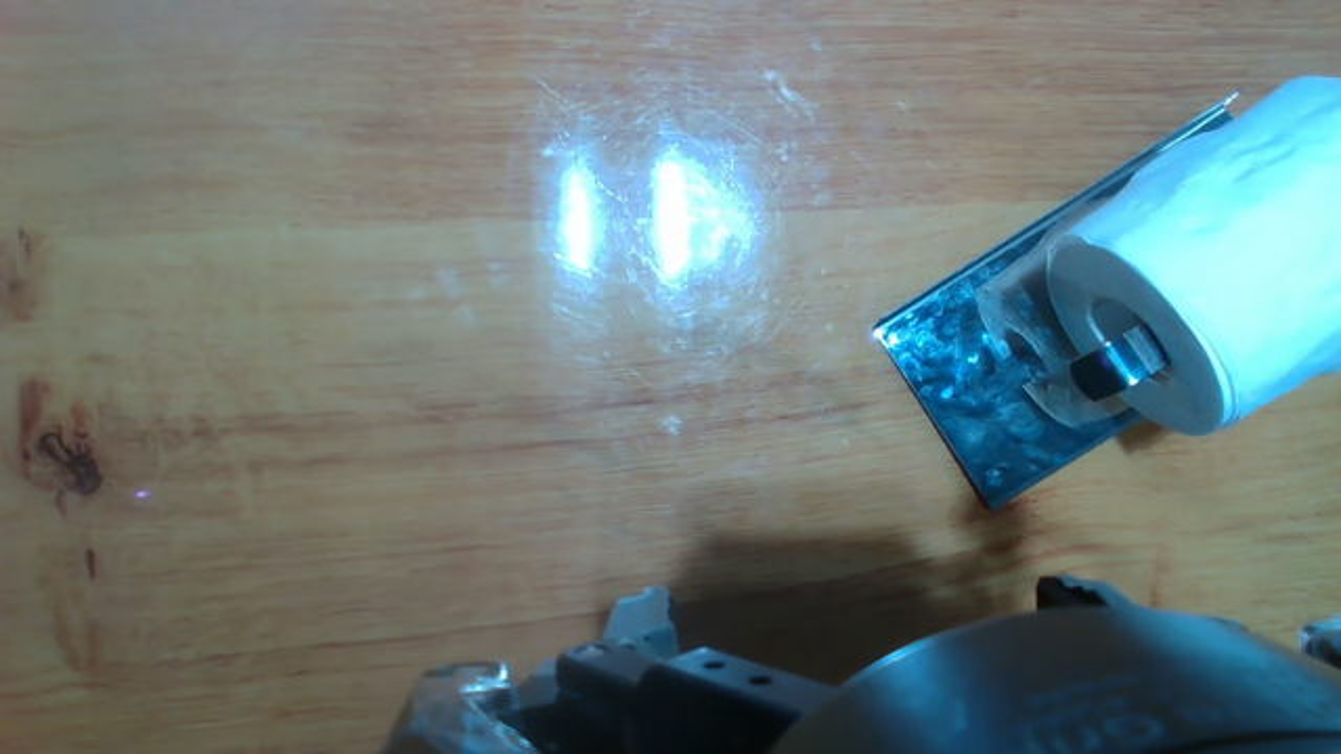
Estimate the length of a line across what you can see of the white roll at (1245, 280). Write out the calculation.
True span ≈ 9.3 cm
Opposite edges: (1171, 151), (1302, 380)
Span in the image = √((1302 − 1171)² + (380 − 151)²) = 264 px
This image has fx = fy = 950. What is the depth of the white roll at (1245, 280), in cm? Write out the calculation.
Distance = focal length × true span / span in the image = 950 × 9.3 / 264 = 33.5 cm
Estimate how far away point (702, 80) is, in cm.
42.3
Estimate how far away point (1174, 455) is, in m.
0.425
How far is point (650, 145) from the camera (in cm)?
42.3
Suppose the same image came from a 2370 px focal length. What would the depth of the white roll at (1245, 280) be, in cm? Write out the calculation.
Distance = focal length × true span / span in the image = 2370 × 9.3 / 264 = 83.5 cm
